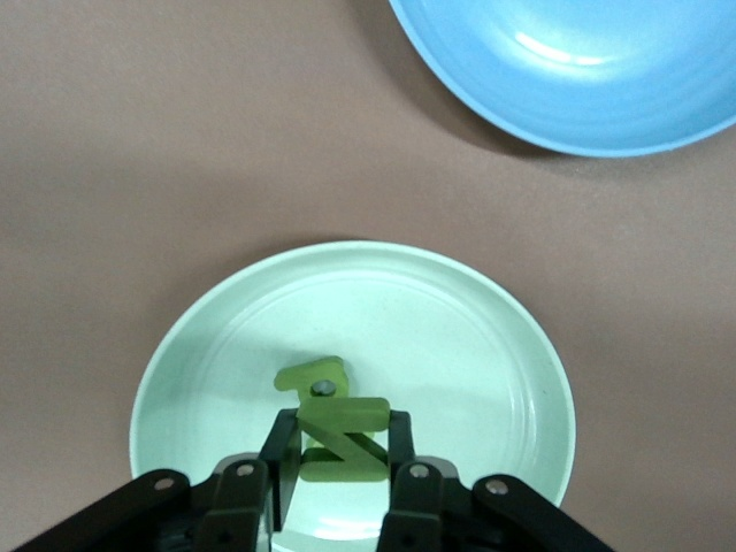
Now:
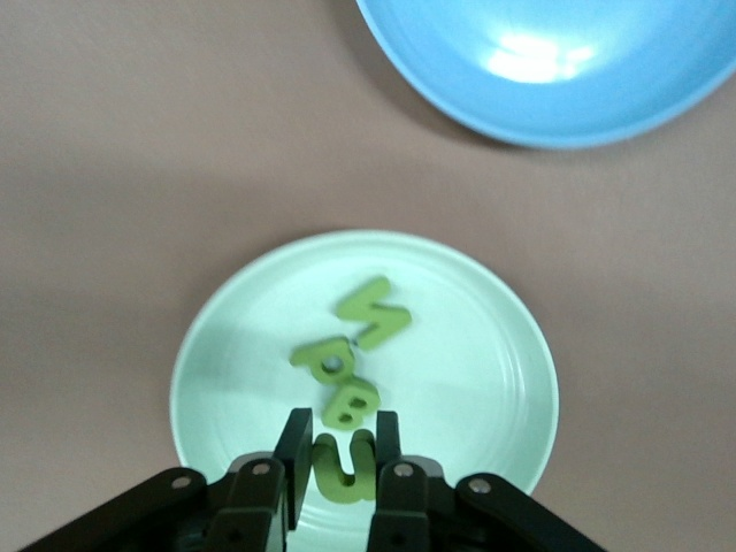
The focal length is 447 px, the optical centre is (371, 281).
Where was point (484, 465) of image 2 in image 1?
hidden
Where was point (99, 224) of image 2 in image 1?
[61, 213]
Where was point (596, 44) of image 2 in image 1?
[635, 48]
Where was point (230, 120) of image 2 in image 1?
[222, 103]
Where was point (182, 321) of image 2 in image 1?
[151, 329]
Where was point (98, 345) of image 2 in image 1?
[51, 352]
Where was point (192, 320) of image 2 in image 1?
[164, 328]
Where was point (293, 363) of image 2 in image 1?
[277, 384]
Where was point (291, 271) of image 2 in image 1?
[281, 280]
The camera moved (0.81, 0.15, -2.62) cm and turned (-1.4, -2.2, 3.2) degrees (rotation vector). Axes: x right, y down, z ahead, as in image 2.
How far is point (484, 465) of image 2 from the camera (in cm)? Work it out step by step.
In image 1: hidden, so can't triangulate
Estimated depth ≈ 25.5 cm
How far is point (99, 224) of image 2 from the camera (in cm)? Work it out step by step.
In image 1: (61, 213)
Lens distortion: small
Corrected for the turn = (61, 213) rotated by (1.4, 2.2, -3.2) degrees = (81, 220)
Parallax in x = 81 - 99 = -18 px
Pixels from centre = 81 - 371 = -290 px
Depth = (focal length × move right - pixels from centre × move ahead) / parallax = (447 × 0.81 - (-290) × (-2.62)) / (-18) = (362.07 - 759.8) / (-18) = -397.73 / (-18) = 22.1 cm
